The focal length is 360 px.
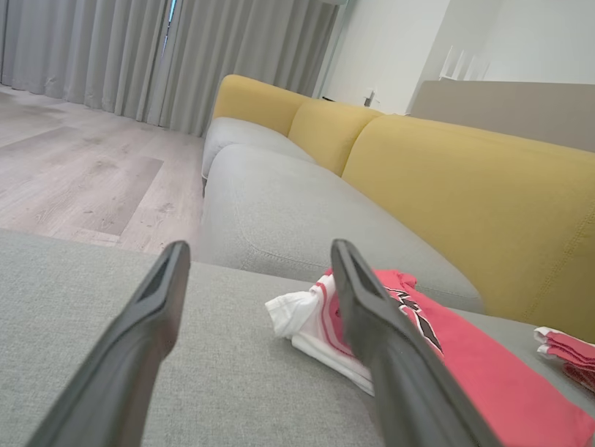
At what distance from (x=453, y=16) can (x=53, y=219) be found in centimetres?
197.8

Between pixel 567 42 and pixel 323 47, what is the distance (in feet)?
7.856

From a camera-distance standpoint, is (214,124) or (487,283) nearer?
(487,283)

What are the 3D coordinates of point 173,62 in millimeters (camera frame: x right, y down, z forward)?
(-1145, -1489, 3190)

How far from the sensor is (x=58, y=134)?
2.007 meters

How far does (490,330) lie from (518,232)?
1.238ft

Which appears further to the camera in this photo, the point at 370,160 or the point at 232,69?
the point at 232,69

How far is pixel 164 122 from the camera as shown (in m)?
3.345

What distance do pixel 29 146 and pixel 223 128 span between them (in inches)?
40.21

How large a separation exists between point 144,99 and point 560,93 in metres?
3.155

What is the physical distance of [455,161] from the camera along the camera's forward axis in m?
1.059

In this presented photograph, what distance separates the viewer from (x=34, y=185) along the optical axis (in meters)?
1.277

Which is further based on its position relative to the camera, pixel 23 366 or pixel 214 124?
pixel 214 124

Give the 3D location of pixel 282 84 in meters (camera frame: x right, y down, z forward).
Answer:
(-0.144, -1.350, 3.484)

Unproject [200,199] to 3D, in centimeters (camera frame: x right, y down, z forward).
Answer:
(-49.0, -12.1, 178.0)

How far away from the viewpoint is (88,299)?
28.9 centimetres

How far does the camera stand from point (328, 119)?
203.3cm

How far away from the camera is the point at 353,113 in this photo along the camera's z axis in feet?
6.037

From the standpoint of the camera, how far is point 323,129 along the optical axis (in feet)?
6.822

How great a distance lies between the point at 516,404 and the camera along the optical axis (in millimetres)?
324

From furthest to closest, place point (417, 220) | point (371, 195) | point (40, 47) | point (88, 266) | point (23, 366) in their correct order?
point (40, 47) > point (371, 195) > point (417, 220) > point (88, 266) > point (23, 366)

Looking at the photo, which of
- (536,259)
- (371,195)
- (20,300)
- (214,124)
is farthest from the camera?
(214,124)

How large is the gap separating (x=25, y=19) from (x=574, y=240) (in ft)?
12.901
